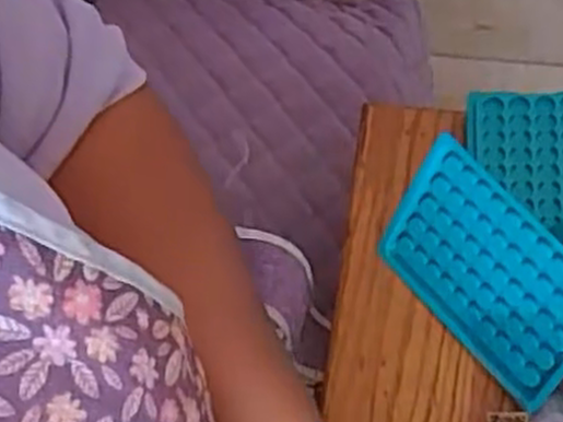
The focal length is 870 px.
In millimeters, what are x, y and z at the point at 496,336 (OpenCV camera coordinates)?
(119, 69, 469)

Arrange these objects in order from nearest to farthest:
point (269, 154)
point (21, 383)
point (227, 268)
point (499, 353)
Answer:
1. point (21, 383)
2. point (227, 268)
3. point (499, 353)
4. point (269, 154)

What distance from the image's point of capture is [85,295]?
0.23 metres

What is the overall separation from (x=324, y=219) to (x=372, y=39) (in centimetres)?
16.6

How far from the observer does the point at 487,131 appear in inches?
20.65

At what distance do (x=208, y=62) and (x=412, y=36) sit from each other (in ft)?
0.57

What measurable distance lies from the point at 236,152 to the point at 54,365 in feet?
1.44

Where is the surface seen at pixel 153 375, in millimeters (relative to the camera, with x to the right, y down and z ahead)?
(-35, 46, 243)

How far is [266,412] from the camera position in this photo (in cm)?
33.3

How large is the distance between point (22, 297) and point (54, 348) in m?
0.01

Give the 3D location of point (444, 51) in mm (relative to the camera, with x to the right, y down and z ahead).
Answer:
(232, -227, 1224)

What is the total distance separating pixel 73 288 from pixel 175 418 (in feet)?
0.16

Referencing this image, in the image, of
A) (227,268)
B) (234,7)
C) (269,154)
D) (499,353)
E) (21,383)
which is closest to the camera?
(21,383)

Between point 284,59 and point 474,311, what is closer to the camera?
point 474,311

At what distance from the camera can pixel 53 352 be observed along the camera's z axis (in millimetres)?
223

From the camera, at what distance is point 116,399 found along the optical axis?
23.2 centimetres

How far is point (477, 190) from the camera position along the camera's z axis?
1.509ft

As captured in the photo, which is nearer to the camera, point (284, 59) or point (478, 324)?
point (478, 324)

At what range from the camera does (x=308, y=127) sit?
0.67 meters

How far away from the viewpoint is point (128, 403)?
0.768 ft

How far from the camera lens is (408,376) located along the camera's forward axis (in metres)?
0.48

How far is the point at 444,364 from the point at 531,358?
0.171 ft

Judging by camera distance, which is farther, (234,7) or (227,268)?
(234,7)
